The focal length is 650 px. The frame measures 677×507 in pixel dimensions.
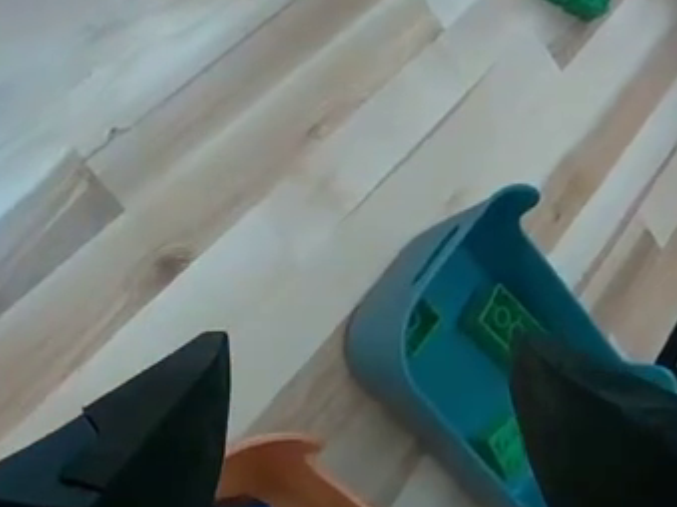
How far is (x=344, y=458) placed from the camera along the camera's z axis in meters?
0.381

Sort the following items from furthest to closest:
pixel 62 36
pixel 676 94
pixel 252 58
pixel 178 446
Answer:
pixel 676 94, pixel 252 58, pixel 62 36, pixel 178 446

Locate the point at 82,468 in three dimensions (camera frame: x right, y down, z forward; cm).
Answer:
(-2.5, 2.1, 6.1)

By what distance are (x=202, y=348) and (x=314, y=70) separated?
1.084 feet

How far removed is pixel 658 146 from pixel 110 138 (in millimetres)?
471

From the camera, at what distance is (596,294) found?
51.6 centimetres

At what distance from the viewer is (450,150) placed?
452 mm

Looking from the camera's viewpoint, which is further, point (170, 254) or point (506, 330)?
point (506, 330)

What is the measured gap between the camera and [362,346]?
37.4cm

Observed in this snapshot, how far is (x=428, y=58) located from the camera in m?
0.452

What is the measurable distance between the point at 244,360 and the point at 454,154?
0.683ft

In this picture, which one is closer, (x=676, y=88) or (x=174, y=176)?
(x=174, y=176)

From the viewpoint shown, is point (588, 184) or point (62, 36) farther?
point (588, 184)

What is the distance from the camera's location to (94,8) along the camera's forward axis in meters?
0.334

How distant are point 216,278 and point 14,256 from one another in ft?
0.336

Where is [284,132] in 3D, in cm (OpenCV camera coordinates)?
(-3.3, -7.2, 38.5)

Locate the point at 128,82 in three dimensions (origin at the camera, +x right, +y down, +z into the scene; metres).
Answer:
(-0.112, -0.091, 0.338)

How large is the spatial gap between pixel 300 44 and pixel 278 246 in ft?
0.418

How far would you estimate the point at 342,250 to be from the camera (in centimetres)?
39.7

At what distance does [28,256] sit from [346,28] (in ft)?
0.790

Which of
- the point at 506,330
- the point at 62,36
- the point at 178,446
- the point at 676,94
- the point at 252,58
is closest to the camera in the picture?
the point at 178,446

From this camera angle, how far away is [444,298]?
16.74 inches

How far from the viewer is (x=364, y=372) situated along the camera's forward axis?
376 mm
